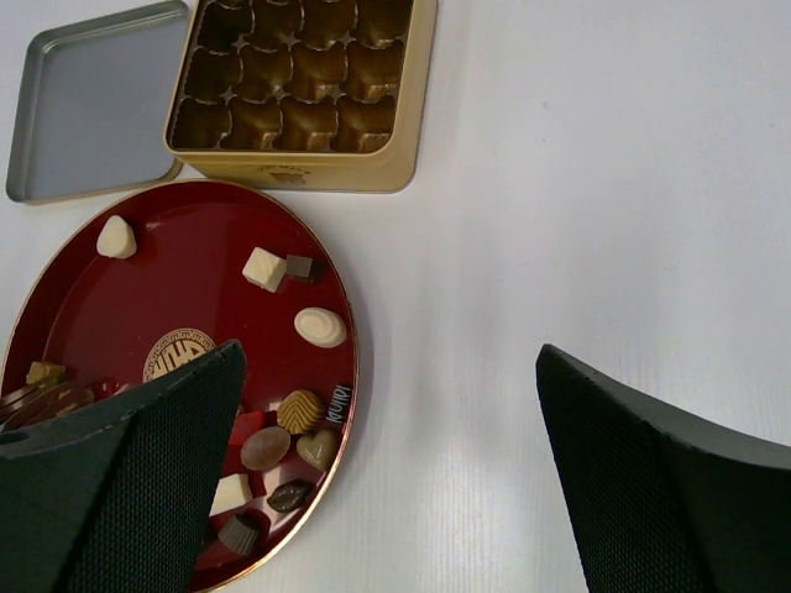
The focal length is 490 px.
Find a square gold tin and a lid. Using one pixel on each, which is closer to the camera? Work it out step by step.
Square gold tin: at (300, 93), depth ≈ 37.5 cm
Lid: at (100, 74), depth ≈ 46.7 cm
Compare the depths: 37.5 < 46.7
Closer: square gold tin
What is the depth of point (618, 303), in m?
0.310
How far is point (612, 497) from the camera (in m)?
0.097
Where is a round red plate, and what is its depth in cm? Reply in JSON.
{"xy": [97, 314], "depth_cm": 40.3}
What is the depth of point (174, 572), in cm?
10.4
